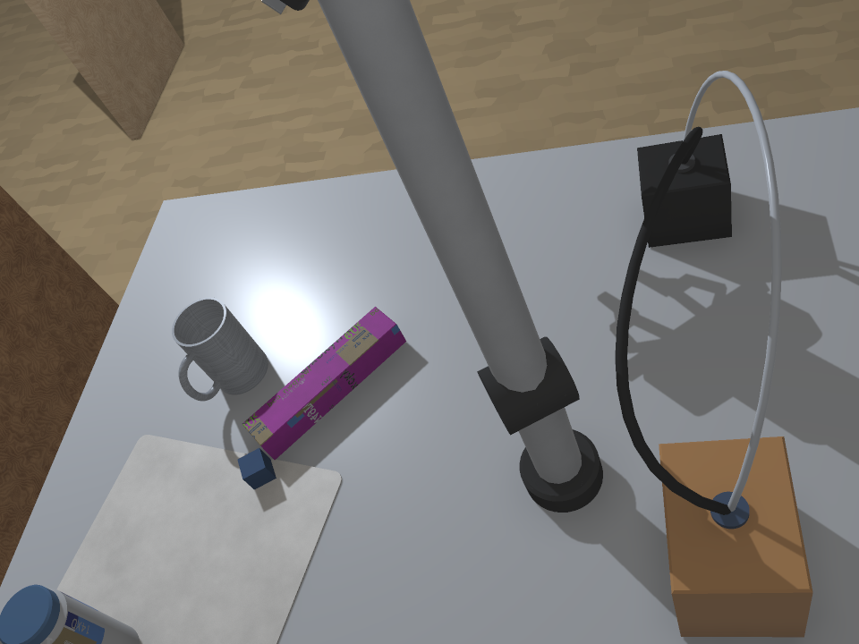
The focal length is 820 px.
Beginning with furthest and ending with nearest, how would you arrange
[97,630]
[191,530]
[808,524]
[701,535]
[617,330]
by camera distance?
1. [191,530]
2. [97,630]
3. [808,524]
4. [701,535]
5. [617,330]

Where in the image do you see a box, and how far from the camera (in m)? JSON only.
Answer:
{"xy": [324, 383], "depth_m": 0.940}

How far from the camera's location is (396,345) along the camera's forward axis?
3.215 ft

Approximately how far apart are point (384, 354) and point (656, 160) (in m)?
0.38

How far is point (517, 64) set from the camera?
226.6 centimetres

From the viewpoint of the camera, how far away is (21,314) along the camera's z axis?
1369mm

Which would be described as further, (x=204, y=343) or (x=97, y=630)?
(x=204, y=343)

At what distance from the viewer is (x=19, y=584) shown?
0.95m

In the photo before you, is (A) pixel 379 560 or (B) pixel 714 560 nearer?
(B) pixel 714 560

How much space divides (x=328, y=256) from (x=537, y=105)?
47.51 inches

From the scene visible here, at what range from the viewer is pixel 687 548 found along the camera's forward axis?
634 millimetres

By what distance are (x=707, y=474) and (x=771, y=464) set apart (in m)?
0.05

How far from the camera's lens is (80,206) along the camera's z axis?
8.205 feet

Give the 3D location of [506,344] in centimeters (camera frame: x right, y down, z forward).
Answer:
(5.8, 1.7, 62.0)

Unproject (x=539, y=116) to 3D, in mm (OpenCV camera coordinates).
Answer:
(282, -529, 2116)

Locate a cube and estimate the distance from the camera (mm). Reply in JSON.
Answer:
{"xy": [256, 469], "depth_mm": 910}

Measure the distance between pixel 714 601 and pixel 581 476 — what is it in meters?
0.19

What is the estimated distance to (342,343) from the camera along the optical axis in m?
0.97

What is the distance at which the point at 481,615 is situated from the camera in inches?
30.41
